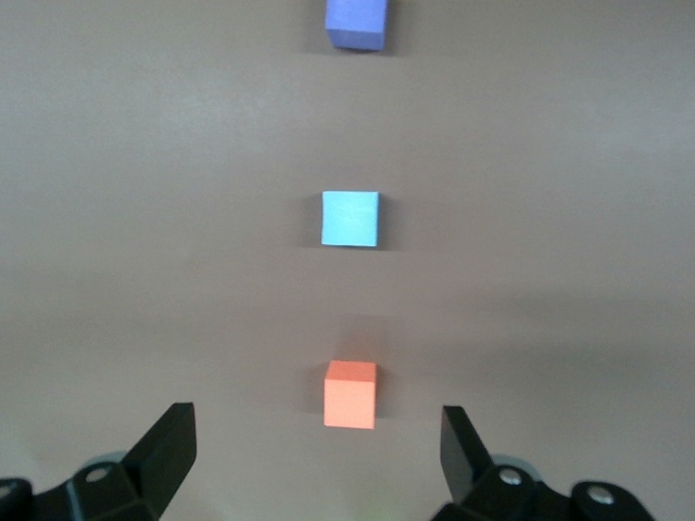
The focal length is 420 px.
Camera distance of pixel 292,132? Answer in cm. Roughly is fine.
51 centimeters
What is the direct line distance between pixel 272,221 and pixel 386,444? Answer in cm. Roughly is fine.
34 centimeters
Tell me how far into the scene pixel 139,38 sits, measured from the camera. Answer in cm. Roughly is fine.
50 centimeters
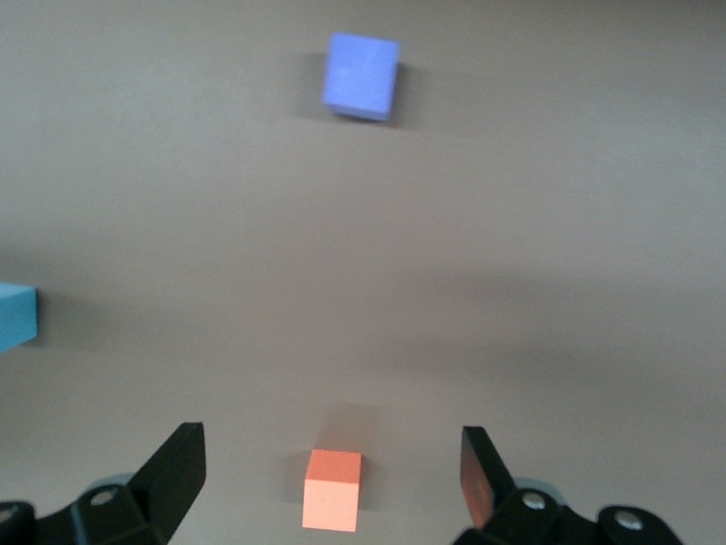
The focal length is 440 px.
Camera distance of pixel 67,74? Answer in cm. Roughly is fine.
45 centimeters
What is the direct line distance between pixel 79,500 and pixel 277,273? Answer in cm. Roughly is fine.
39 centimeters
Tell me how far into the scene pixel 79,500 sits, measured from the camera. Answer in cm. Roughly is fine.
10 centimeters
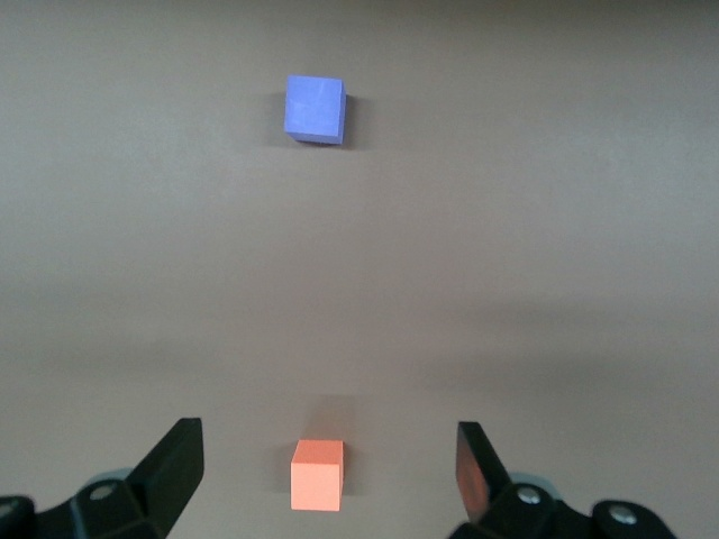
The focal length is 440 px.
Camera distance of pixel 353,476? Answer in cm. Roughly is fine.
59 centimeters
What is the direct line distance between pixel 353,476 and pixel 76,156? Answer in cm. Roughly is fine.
55 centimeters
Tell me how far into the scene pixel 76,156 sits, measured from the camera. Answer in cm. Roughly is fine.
54 centimeters
